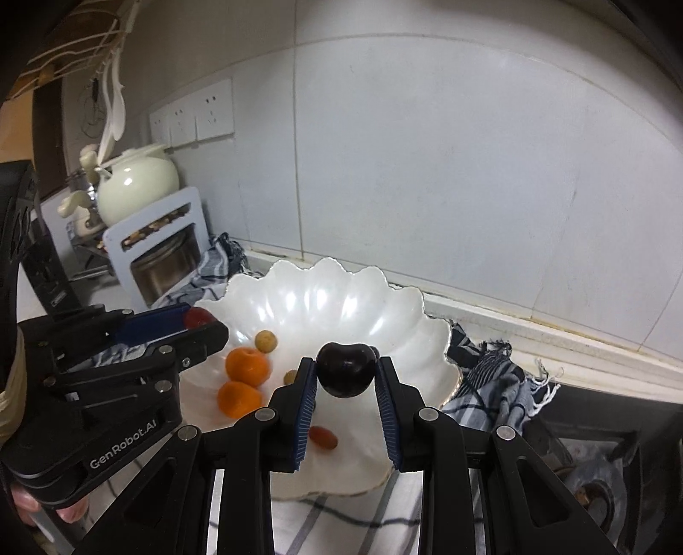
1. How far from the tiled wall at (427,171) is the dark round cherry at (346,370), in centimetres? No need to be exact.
23 centimetres
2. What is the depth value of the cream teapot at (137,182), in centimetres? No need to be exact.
27 centimetres
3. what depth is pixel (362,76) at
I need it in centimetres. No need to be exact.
21 centimetres
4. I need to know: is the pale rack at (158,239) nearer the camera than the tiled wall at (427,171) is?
No
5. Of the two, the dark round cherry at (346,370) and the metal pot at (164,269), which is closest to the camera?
The dark round cherry
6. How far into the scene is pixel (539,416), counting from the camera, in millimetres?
212 millimetres
